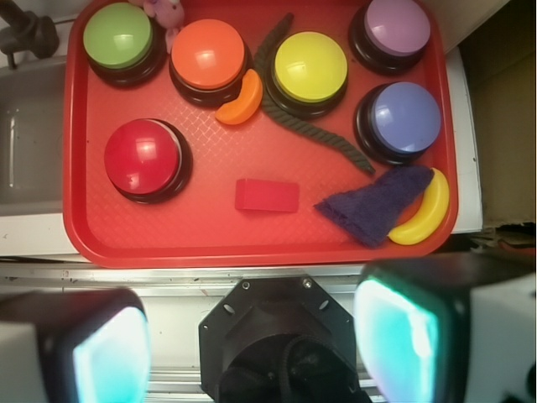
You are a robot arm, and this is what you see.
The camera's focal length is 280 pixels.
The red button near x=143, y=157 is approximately 7.3cm in width.
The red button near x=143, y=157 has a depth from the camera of 25.4cm.
